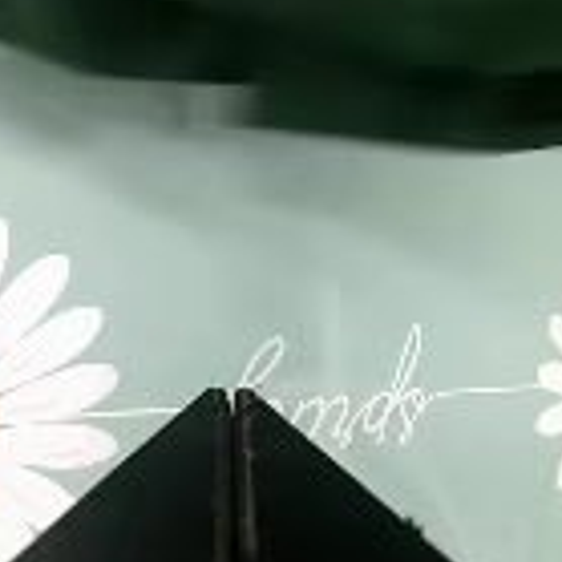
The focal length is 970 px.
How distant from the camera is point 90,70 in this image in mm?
286

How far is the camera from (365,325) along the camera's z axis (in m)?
0.35

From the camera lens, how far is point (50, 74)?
10.97 inches

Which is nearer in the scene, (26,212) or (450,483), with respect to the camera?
(26,212)

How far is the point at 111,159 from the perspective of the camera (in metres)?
0.29

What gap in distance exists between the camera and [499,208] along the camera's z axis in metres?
0.39

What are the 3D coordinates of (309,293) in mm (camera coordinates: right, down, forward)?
(10, 4, 337)

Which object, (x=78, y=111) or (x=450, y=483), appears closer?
(x=78, y=111)

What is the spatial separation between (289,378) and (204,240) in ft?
0.19

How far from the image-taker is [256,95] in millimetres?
321

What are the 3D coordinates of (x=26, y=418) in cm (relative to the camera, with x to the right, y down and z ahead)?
(-7.3, 4.0, 27.8)

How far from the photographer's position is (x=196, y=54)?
29.7 cm

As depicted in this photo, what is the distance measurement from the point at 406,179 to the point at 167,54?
0.362ft

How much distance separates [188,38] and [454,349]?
0.16 meters

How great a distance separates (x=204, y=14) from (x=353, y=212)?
0.313ft

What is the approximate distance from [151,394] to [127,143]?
78mm

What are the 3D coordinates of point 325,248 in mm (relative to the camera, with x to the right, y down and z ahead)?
(15, -11, 341)

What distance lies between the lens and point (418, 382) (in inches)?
14.53

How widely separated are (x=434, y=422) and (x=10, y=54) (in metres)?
0.21

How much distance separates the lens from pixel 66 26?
27.8 cm

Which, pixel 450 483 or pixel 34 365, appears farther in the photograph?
pixel 450 483
